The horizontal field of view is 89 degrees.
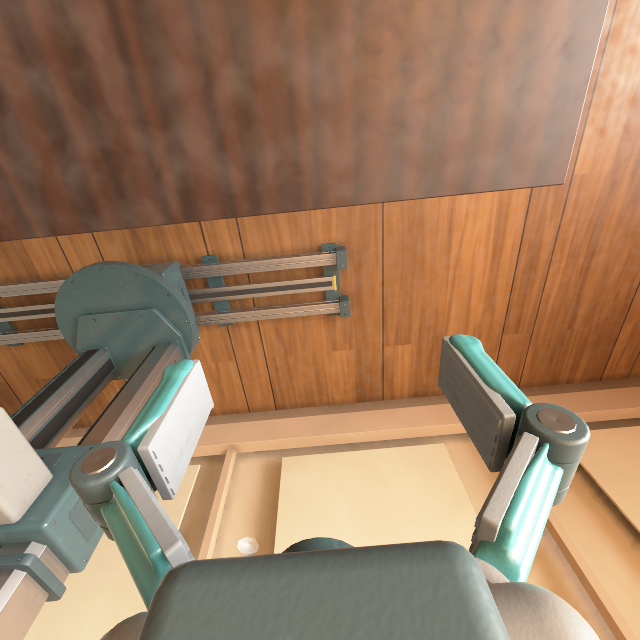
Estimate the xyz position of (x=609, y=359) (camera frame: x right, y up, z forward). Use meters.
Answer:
(1.332, -0.182, 1.486)

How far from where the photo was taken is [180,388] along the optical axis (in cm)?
11.3

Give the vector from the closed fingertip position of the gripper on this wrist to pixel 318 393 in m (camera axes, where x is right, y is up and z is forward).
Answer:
(-0.008, -0.327, 1.397)

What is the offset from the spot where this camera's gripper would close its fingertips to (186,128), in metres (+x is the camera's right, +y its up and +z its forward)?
(-0.144, 0.226, 0.211)

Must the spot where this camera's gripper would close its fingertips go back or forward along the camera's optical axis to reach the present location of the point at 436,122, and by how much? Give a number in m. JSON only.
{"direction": "forward", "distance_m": 0.215}

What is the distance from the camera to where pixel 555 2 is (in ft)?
1.005

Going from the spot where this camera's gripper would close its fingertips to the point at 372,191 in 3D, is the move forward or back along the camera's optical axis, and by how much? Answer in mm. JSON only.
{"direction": "forward", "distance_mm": 246}

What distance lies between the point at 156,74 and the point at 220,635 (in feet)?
1.415

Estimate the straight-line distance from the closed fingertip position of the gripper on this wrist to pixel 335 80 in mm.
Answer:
330

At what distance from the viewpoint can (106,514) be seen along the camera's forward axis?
82 millimetres

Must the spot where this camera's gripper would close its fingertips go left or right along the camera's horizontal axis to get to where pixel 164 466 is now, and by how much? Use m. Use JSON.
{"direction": "left", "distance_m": 0.048}

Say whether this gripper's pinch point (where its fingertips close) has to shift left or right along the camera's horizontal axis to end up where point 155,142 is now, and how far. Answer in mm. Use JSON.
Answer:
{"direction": "left", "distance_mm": 180}

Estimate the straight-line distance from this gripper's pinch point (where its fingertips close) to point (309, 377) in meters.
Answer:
1.373

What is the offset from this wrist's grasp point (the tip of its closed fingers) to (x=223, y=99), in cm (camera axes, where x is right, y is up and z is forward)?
(-10.1, 25.0, 20.0)

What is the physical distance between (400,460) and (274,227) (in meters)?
1.005

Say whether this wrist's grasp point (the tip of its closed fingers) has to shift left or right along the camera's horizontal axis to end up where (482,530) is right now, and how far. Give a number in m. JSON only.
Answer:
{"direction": "right", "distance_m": 0.033}

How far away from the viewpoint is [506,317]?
1365 millimetres

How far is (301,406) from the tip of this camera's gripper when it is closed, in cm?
148.9

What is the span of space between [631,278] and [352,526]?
4.728 feet

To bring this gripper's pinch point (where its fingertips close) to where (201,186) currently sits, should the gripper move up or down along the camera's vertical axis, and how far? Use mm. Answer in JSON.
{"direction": "up", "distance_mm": 175}
